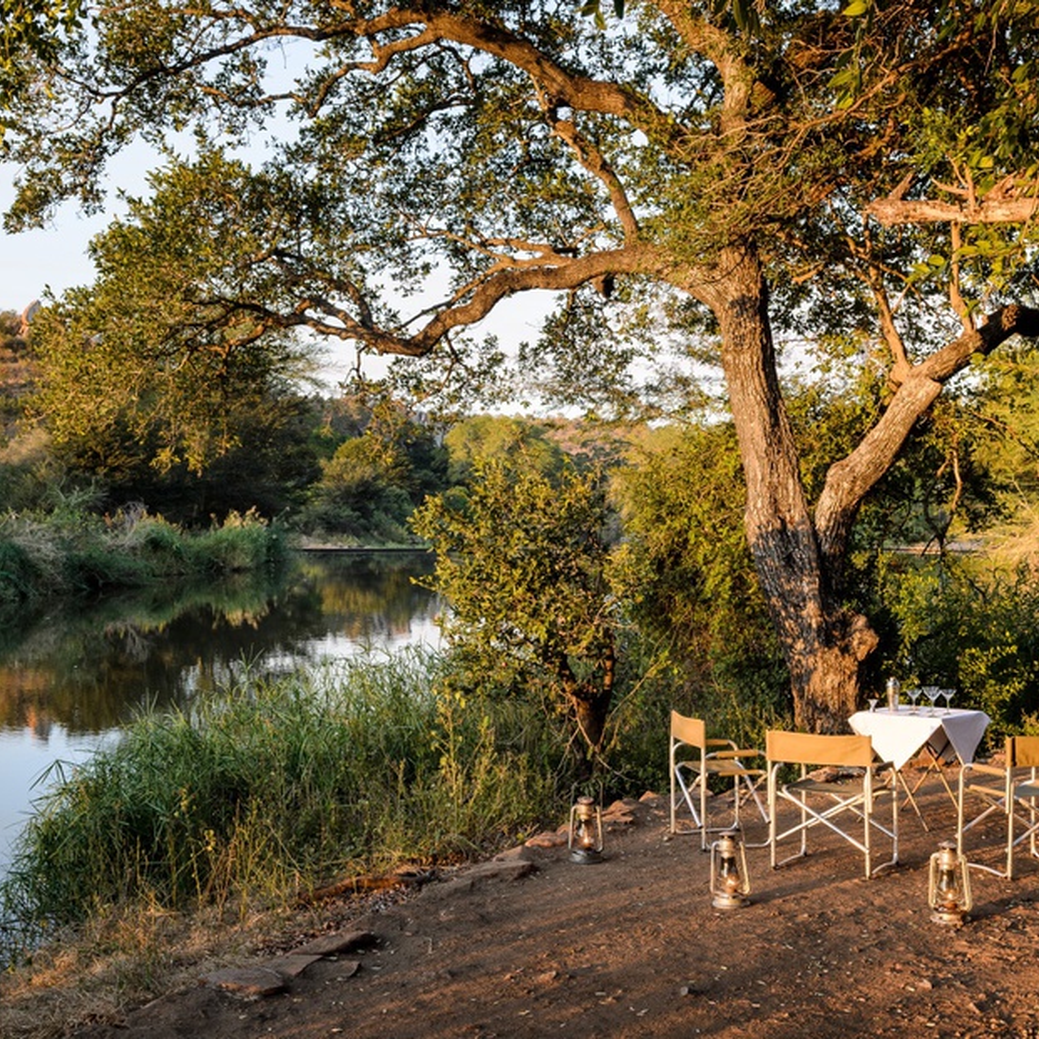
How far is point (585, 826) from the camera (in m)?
5.664
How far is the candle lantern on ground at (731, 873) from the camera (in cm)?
462.9
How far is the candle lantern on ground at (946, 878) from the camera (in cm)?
436.3
